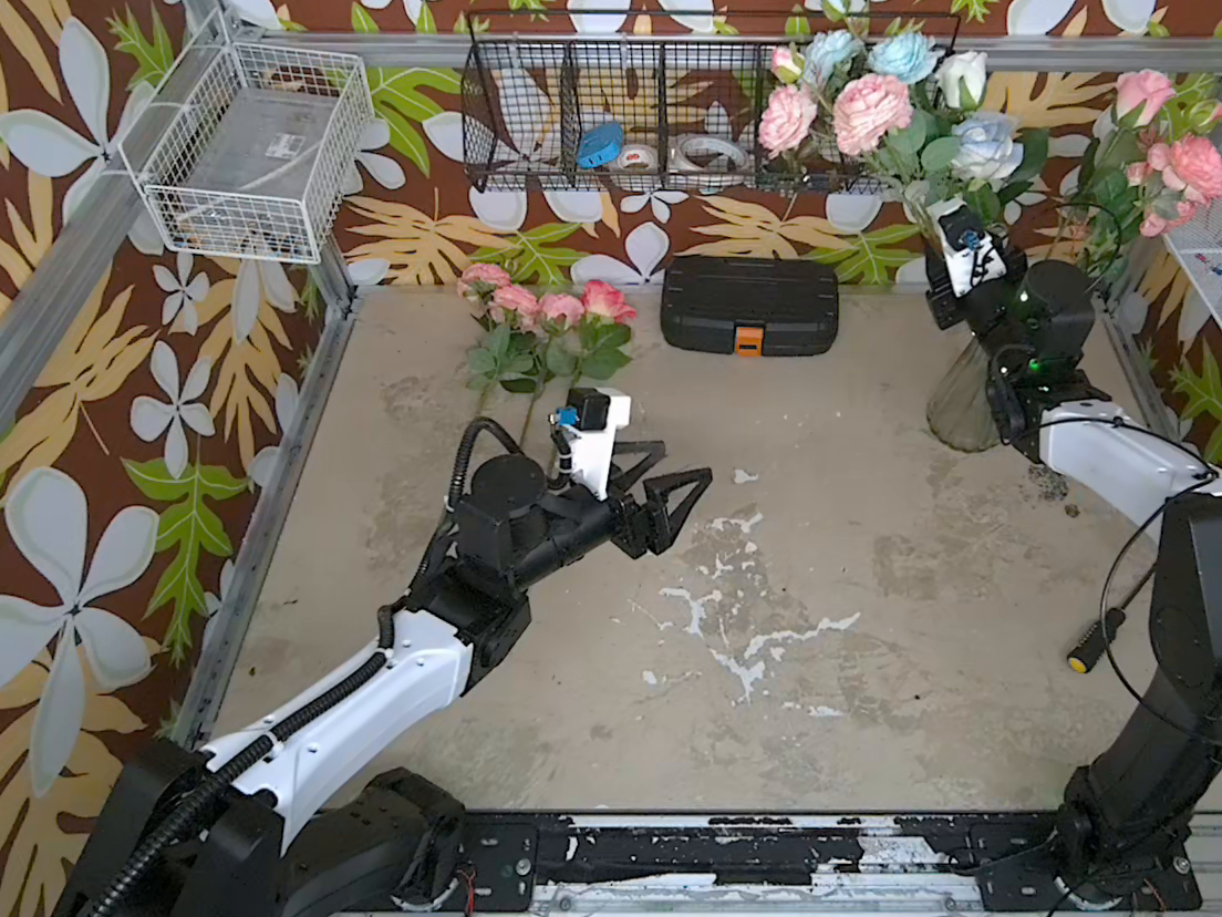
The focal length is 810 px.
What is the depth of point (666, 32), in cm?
94.7
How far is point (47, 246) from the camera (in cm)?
68.9
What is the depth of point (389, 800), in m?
0.645
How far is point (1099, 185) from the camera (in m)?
0.814
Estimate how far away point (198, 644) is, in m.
0.928
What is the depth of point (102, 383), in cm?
75.9
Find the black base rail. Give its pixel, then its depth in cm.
(492, 863), 75.4 cm
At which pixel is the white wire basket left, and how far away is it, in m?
(249, 153), 0.865 m
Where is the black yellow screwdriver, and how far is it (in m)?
(1080, 657), 0.859 m
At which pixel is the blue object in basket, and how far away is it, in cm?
(601, 143), 97.7 cm
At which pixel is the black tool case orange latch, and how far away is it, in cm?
(748, 307), 115.0 cm
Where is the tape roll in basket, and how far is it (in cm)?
(705, 150), 100.1 cm
